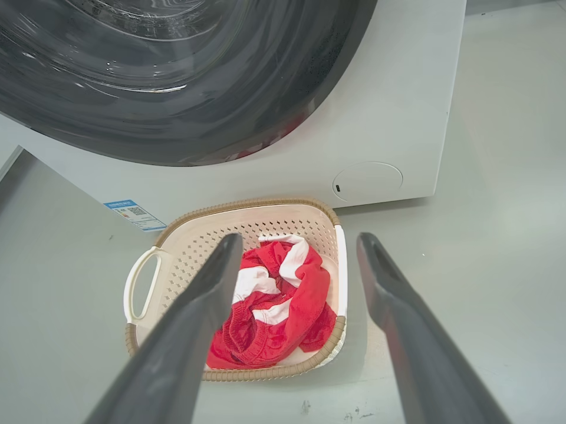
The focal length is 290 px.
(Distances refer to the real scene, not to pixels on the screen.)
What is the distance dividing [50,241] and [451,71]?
1.00 meters

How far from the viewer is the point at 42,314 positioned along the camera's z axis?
0.67 m

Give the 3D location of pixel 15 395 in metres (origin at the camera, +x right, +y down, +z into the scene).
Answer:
(-0.519, 0.355, 0.554)

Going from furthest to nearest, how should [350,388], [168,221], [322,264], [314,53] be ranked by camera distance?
[168,221], [322,264], [350,388], [314,53]

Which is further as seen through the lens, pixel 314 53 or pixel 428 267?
pixel 428 267

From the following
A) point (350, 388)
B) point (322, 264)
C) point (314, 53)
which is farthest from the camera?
point (322, 264)

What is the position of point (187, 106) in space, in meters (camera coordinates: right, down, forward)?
(-0.107, -0.120, 0.351)

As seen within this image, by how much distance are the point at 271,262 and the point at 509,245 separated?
357mm

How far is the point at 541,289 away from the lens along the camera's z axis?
0.34 meters

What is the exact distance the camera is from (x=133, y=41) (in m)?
0.35

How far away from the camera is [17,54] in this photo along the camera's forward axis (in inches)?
13.67

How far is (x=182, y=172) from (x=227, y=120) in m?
0.15

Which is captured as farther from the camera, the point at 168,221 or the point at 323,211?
the point at 168,221

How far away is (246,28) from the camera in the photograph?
29.5 cm

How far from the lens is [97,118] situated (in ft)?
1.24

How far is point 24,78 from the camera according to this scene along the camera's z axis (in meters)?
0.36

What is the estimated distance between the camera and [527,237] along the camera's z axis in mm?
386

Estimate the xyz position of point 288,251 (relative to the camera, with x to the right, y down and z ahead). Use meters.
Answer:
(0.008, 0.061, 0.453)

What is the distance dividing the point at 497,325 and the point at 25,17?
0.66 meters

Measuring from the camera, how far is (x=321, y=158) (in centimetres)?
41.8

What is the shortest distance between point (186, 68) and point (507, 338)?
498mm

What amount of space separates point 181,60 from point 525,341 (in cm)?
52.2

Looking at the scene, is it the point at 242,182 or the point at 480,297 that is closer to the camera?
the point at 480,297
